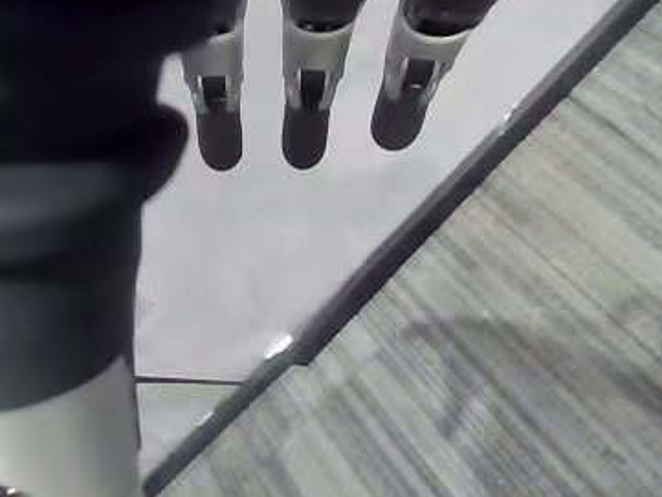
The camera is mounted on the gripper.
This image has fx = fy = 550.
- Compute the depth of the surface at 420,197 in camera coordinates.
a. 701 mm b. 1332 mm c. 2531 mm
- a
- From this vantage point, how far off is the surface at 323,351?
a. 773 mm b. 1588 mm
- a
- If I'm looking through this camera, how far away is the surface at 24,345?
a. 35 mm b. 20 mm c. 59 mm
- c
- How far off is the surface at 420,197 from the surface at 503,136?
a. 64 mm b. 119 mm
- b
